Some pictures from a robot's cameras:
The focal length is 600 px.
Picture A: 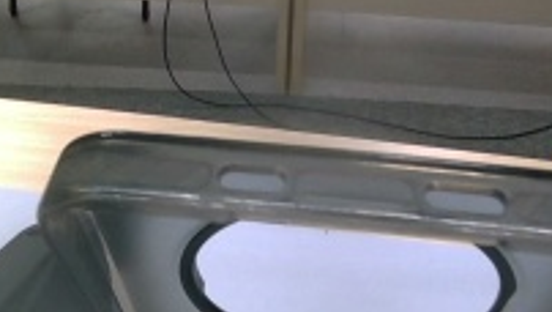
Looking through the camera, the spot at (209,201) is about 6.4 cm away.
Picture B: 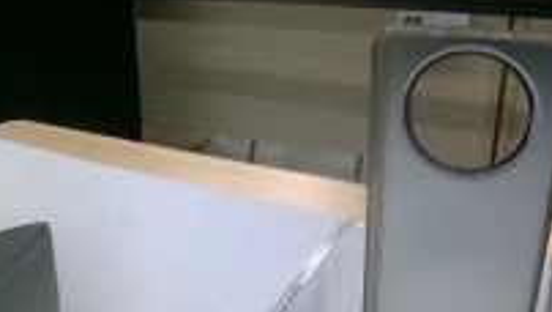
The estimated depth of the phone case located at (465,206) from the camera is 25.8 cm.
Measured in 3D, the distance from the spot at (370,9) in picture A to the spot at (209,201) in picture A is 141.3 cm.
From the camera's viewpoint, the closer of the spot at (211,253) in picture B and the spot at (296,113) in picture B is the spot at (211,253) in picture B.
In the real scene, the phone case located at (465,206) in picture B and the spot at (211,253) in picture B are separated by 19.6 cm, point to point.
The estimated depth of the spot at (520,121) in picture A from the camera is 155.4 cm.
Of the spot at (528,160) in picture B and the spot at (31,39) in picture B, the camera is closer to the spot at (528,160) in picture B.
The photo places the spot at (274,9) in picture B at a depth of 161.3 cm.
